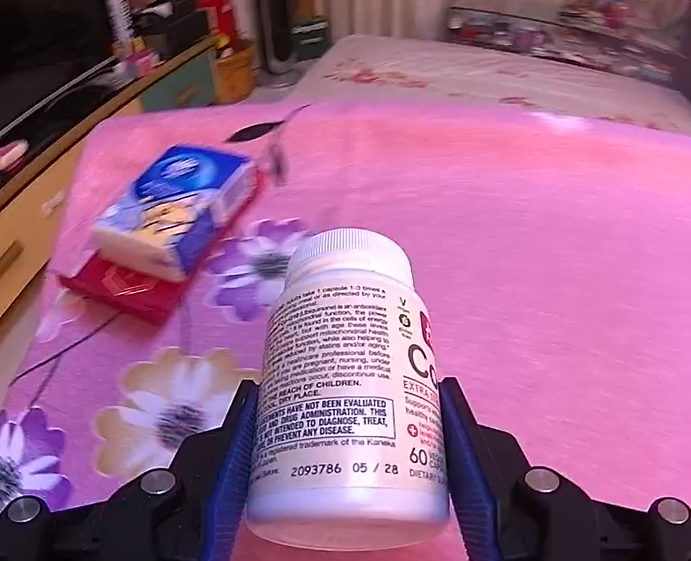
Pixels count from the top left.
**Question:** Where in the image can you see the white supplement bottle?
**Answer:** column 348, row 386

**Question:** If you measured from the camera, how much farther would the spot at column 387, row 202 be than the flat red booklet at column 122, row 290? No need to be exact.
**Answer:** Around 5 centimeters

**Question:** If I'm looking through this camera, how far away is the fuzzy pink flowered cloth at column 608, row 313? No need to be exact.
**Answer:** Around 17 centimeters

**Question:** Find the soft blue tissue pack. Give the pixel, then the depth in centimeters.
**Answer:** column 173, row 210, 19 centimeters

**Question:** Check: the spot at column 576, row 213 nearer than 10 centimeters to camera?
**Answer:** No

